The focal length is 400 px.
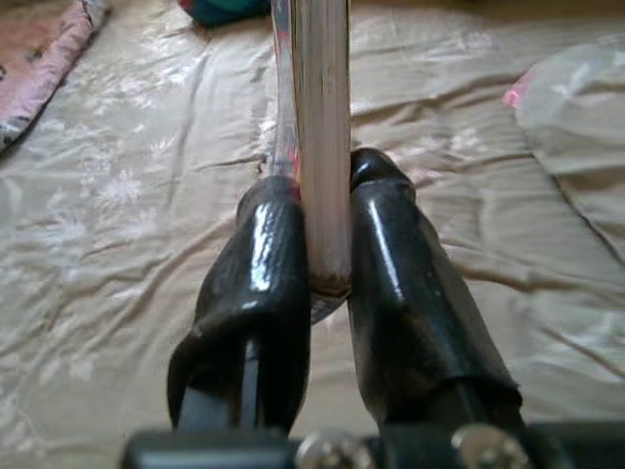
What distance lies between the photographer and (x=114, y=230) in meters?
0.589

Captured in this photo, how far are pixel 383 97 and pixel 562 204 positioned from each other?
1.109 ft

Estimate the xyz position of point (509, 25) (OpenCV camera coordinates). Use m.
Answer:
(0.385, -0.397, 0.735)

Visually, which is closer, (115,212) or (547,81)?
(547,81)

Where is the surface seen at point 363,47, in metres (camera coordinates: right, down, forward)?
(0.111, -0.375, 0.781)

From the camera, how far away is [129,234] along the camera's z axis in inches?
22.74

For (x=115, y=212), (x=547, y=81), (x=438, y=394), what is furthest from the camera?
(x=115, y=212)

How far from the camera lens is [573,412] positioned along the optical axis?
336 millimetres

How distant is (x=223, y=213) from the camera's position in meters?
0.573

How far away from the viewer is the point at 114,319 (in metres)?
0.487

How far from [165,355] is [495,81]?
2.128 feet

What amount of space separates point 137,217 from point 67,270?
0.119 metres

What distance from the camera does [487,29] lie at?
0.739 metres

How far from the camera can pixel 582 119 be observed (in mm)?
445

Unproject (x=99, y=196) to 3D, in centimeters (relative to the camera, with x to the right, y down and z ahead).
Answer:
(-35.0, -5.9, 64.6)

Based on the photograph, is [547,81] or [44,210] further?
[44,210]

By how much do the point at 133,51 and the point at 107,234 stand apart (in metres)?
0.601

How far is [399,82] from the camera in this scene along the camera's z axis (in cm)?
69.4

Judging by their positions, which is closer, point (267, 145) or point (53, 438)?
point (53, 438)

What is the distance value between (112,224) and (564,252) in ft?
2.024

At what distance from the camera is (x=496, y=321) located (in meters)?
0.400

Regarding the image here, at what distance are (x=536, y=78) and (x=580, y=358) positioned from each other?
374 mm

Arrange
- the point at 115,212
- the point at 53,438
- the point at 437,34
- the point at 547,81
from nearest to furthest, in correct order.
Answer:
the point at 53,438, the point at 547,81, the point at 115,212, the point at 437,34
